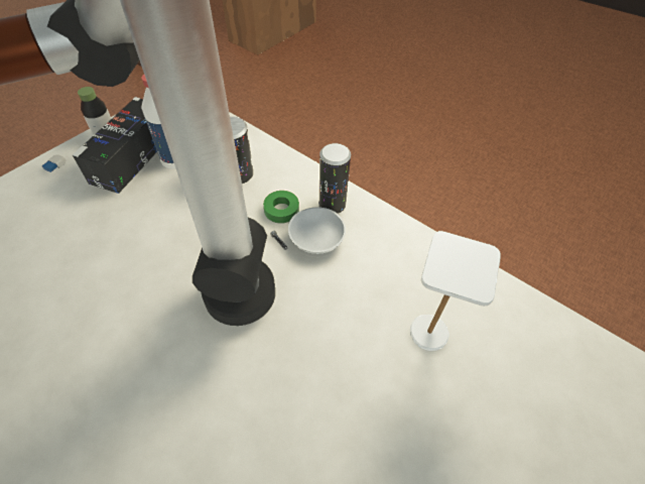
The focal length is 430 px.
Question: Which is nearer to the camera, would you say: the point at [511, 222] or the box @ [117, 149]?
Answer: Pretty sure it's the box @ [117, 149].

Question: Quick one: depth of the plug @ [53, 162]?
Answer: Its depth is about 88.0 cm.

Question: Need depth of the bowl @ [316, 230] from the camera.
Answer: It's roughly 80.0 cm from the lens.

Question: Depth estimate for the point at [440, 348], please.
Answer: It's 66.5 cm away.

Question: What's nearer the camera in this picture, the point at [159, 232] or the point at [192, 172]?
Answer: It's the point at [192, 172].

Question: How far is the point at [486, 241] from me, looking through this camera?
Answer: The depth is 183.4 cm.

